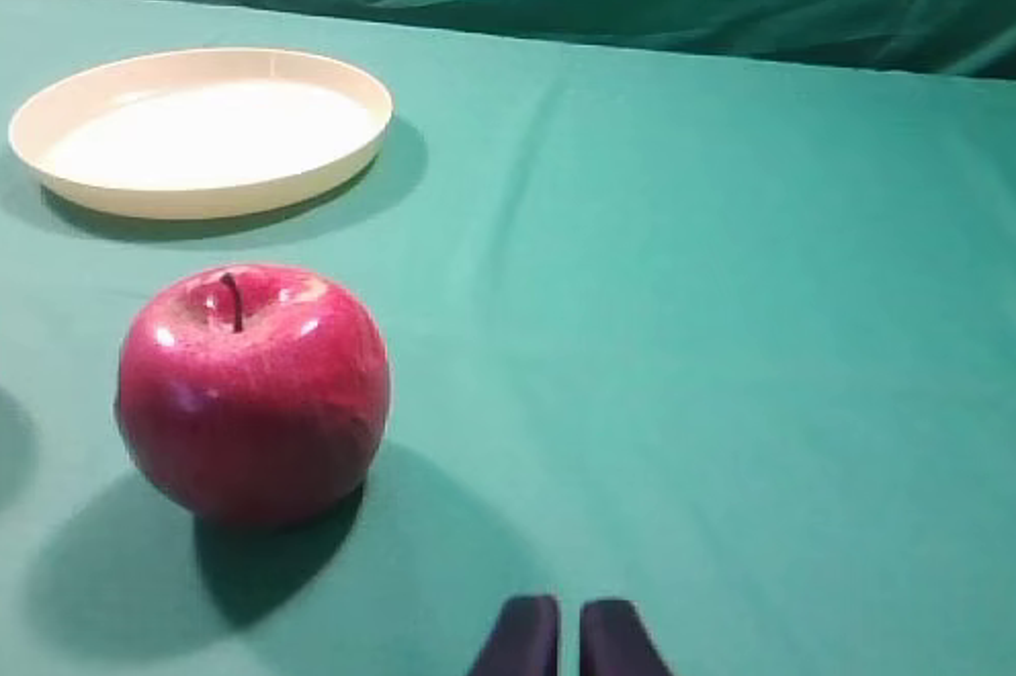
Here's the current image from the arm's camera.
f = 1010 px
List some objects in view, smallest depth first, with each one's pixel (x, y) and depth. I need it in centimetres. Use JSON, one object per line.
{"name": "red apple", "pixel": [248, 394], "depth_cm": 27.5}
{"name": "beige plate", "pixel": [195, 134], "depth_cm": 54.9}

